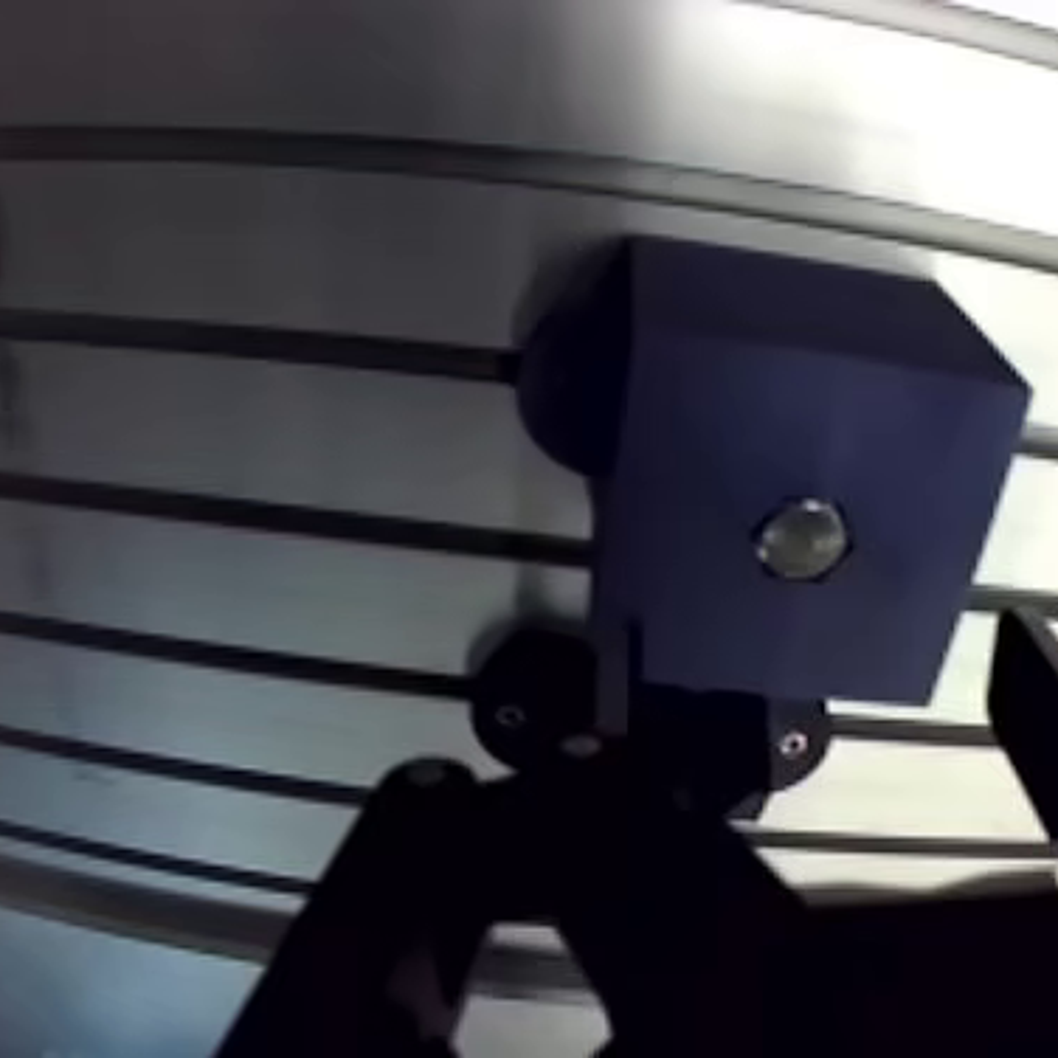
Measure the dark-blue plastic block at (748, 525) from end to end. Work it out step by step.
Physical span ≈ 9.4 cm
Edges: (721, 690), (793, 260)
Apparent span = √((793 - 721)² + (690 - 260)²) = 436 px
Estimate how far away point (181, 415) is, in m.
0.27
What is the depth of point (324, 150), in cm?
23.6
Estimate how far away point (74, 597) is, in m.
0.29
